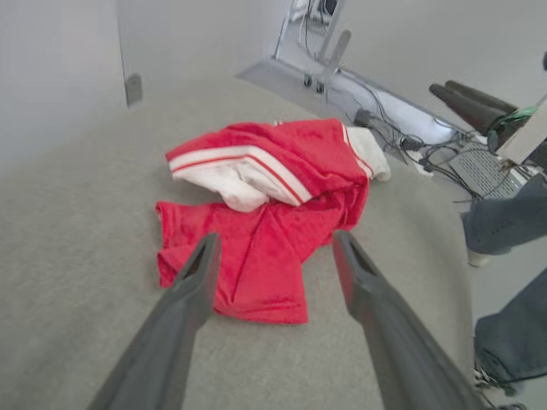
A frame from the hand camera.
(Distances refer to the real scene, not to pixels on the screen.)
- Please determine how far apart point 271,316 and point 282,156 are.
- about 15.1 cm
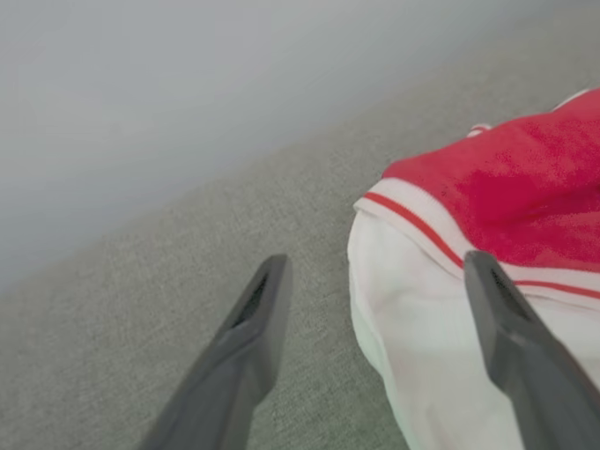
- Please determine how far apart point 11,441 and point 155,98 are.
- about 25.2 cm
